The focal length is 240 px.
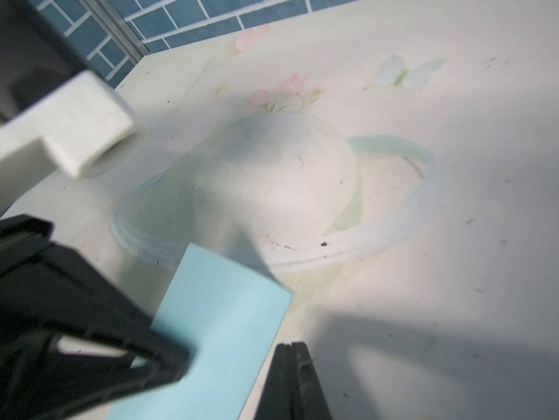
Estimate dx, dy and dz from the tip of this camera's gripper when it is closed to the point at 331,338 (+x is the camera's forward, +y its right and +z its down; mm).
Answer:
(13, 21, 2)

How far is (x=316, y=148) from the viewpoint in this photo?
0.171 metres

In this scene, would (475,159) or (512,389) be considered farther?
(475,159)

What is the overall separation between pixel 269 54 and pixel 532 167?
0.853ft

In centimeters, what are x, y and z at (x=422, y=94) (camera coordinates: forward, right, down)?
(15.6, 9.5, -7.1)

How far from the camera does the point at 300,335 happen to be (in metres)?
0.112

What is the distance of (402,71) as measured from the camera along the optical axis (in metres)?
0.174

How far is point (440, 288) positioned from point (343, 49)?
0.688 feet

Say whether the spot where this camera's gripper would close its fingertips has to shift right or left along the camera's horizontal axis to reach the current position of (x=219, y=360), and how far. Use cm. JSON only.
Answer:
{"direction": "left", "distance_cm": 3.1}

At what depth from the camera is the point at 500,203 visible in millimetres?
106

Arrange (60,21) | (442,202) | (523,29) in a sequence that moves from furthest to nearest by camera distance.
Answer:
(60,21), (523,29), (442,202)

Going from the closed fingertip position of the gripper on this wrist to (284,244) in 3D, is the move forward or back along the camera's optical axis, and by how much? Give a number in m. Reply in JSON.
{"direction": "forward", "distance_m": 0.048}

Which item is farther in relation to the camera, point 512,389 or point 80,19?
point 80,19

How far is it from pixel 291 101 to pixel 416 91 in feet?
0.322

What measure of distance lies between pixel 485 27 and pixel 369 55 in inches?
2.99

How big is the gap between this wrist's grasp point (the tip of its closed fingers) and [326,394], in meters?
0.025

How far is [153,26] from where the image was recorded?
0.488 meters

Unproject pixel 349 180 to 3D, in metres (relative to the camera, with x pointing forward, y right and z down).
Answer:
(0.145, 0.044, -0.017)

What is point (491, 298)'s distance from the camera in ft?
0.297

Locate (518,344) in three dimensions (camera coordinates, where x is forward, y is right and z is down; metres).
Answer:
(0.081, 0.086, 0.045)

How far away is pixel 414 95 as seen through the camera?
0.158 metres

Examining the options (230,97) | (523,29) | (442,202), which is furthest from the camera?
(230,97)

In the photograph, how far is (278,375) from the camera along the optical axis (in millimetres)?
74

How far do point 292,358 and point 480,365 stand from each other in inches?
2.72

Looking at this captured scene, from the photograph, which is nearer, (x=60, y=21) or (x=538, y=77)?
(x=538, y=77)

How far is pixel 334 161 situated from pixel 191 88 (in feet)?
0.843

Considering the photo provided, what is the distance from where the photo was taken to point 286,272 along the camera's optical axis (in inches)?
5.21
